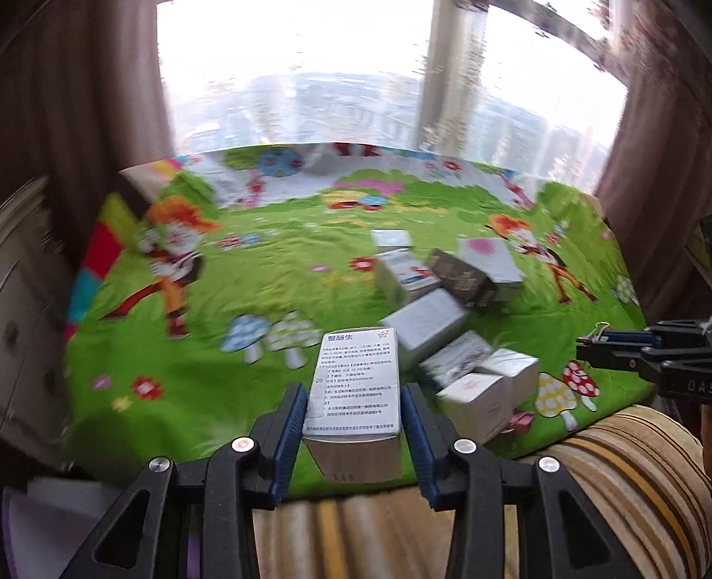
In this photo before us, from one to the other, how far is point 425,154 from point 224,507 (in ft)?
2.417

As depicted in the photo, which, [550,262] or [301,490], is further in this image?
[550,262]

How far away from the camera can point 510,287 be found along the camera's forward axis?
31.6 centimetres

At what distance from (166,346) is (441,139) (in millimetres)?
711

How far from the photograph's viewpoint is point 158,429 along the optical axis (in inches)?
7.15

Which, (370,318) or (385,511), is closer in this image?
(385,511)

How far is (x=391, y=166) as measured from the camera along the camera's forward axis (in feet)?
2.012

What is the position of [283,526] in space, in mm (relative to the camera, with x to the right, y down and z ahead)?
(-49, 160, 146)

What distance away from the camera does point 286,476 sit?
2.86 inches

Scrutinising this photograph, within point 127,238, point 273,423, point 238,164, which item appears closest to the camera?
point 273,423

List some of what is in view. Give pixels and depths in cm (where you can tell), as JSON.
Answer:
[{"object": "white medicine box", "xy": [357, 389], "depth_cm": 11.7}, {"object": "purple-rimmed box", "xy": [35, 531]}, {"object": "green cartoon cloth", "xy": [225, 365], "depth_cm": 24.9}]

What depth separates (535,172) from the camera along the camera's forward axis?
0.698 m

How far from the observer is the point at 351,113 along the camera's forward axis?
597 mm

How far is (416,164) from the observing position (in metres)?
0.626

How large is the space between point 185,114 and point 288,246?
0.450 metres

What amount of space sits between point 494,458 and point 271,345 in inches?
9.43

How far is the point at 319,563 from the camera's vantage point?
0.371 ft

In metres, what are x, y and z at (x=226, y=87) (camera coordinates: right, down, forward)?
(-0.280, -0.454, 0.485)
